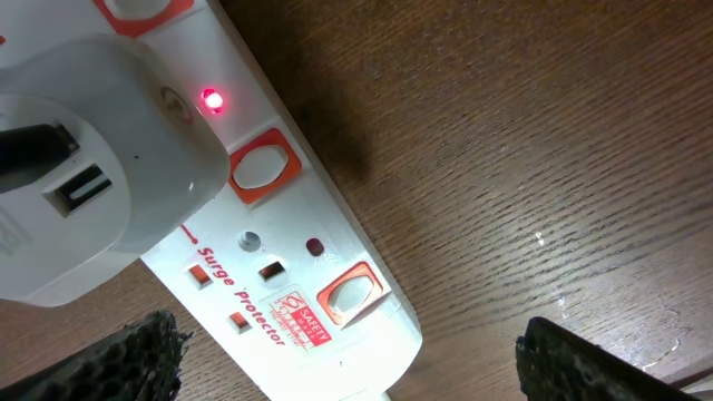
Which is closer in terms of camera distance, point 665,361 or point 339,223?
point 339,223

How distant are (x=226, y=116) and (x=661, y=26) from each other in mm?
149

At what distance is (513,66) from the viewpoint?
127 mm

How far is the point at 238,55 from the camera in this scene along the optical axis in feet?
0.34

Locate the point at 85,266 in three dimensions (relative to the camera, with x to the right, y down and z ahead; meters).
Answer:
(-0.062, 0.016, 0.082)

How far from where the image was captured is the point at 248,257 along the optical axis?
11.9 cm

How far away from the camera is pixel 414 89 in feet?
0.42

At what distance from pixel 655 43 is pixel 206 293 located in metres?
0.18

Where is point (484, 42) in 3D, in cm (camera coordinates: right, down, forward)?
(4.5, -5.4, 12.4)

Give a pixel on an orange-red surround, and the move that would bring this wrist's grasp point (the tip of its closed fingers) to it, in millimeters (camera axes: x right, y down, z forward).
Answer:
(287, 162), offset (-20, -47, 18)

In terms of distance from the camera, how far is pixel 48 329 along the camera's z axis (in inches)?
6.20

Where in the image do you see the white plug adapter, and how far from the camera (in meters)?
(90, 177), 0.074 meters

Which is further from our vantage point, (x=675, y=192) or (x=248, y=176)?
(x=675, y=192)

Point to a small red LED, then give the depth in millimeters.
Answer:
[210, 100], 103 millimeters

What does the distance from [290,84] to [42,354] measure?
0.17 metres

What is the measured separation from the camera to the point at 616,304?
0.17m

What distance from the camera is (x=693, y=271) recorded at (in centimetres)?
16.0

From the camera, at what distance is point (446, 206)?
144 millimetres

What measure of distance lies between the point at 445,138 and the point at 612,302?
0.11 meters

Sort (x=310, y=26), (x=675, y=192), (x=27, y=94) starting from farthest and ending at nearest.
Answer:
(x=675, y=192)
(x=310, y=26)
(x=27, y=94)
